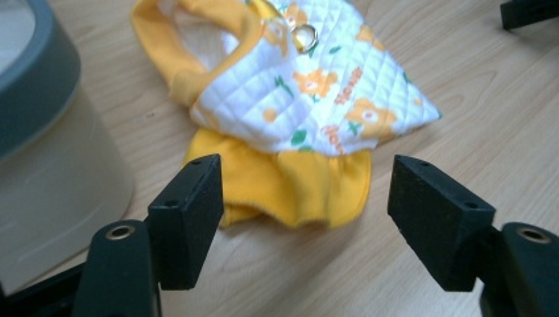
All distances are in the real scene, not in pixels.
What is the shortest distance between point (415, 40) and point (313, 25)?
0.098m

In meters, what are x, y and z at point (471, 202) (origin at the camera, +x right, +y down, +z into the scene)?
(0.044, 0.010, 0.065)

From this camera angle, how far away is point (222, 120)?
5.37 inches

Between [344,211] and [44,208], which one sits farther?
[344,211]

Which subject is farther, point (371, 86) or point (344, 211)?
point (371, 86)

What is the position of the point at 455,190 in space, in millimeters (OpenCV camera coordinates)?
(43, 8, 70)

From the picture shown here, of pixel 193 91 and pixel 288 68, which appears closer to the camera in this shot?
pixel 193 91

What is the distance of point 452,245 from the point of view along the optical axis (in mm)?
66

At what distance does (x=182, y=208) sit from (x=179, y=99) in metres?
0.106

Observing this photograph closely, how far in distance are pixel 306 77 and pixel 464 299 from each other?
5.84 inches

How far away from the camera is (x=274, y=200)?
13.2 centimetres

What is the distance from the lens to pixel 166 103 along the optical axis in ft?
0.614

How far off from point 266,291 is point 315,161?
0.063m

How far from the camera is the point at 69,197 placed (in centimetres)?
10.4

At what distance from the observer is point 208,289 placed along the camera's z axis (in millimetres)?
128

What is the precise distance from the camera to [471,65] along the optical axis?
23.0 centimetres

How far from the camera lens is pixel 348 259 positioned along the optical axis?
0.139 m

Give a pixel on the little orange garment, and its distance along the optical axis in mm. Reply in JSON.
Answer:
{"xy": [297, 112], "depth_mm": 144}
